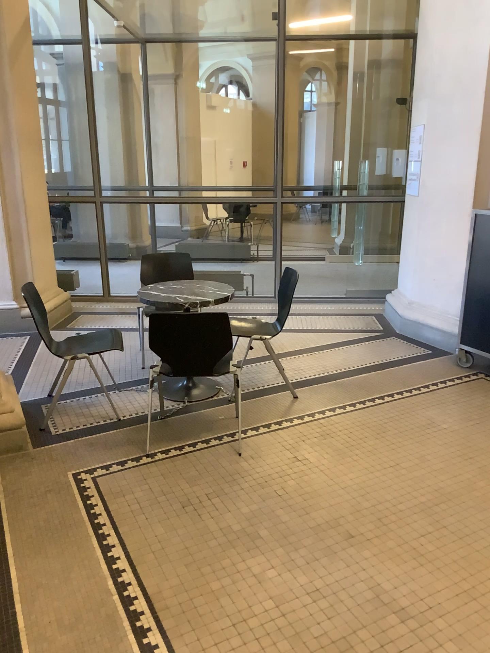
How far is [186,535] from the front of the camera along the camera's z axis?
2301 millimetres

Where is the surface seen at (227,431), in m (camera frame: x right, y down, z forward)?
(-0.10, 0.66, 3.21)

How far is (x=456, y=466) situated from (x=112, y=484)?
175 cm

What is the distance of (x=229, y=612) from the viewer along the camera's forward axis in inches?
75.5

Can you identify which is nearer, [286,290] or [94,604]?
[94,604]

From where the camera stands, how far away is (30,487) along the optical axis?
264 cm

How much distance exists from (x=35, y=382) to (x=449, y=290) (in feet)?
11.0

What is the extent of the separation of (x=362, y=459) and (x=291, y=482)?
45 centimetres

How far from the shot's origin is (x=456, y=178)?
14.3 feet

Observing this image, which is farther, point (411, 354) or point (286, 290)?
point (411, 354)

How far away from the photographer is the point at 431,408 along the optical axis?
3.48m

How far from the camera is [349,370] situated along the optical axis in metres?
4.10

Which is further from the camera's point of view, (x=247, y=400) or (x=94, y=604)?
(x=247, y=400)

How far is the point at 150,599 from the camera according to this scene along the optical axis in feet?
6.48

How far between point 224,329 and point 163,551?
1116 mm

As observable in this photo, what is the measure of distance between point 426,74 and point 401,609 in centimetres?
391

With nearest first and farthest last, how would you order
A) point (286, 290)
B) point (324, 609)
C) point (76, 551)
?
point (324, 609) → point (76, 551) → point (286, 290)

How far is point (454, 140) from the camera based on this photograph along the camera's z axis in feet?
14.1

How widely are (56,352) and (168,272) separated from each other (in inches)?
52.0

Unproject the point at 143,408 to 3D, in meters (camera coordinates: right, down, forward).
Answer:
(-0.65, 0.57, 3.49)

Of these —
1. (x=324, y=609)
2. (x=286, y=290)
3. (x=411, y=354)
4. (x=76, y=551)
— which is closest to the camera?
(x=324, y=609)

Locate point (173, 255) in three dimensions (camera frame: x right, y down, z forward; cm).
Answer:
(-59, -54, 453)

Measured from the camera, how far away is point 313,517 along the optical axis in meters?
2.41
